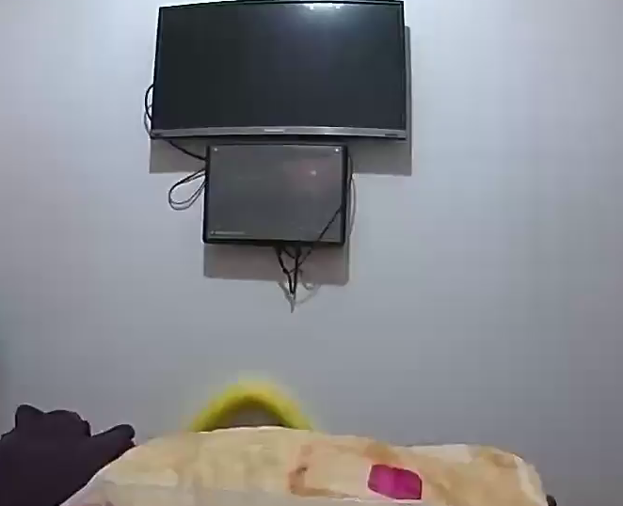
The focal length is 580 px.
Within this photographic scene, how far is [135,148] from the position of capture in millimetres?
1703

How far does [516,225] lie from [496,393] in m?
0.490

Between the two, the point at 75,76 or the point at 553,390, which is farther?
the point at 75,76

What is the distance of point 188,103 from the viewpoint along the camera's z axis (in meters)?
1.634

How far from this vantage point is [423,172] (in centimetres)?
164.5

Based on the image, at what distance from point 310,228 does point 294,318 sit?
26.7 centimetres

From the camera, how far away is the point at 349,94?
160.5 cm

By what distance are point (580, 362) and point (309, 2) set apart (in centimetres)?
131.1

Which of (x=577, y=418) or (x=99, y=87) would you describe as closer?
(x=577, y=418)

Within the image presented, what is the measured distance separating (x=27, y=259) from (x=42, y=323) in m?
0.214

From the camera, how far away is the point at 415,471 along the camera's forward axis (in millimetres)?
847

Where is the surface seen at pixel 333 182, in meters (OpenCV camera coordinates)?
(0.061, -0.193, 1.587)

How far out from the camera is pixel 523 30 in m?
1.649

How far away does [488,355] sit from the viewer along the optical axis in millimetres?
1610

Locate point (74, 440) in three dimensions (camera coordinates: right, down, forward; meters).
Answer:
(-0.407, 0.312, 0.903)

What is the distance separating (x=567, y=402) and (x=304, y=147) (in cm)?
105.6

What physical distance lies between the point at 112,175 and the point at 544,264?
1.302 m

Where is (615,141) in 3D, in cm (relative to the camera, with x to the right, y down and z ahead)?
(93.1, -39.1, 161.5)

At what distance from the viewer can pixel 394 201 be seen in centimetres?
164.7

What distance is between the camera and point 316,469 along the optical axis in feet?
2.700
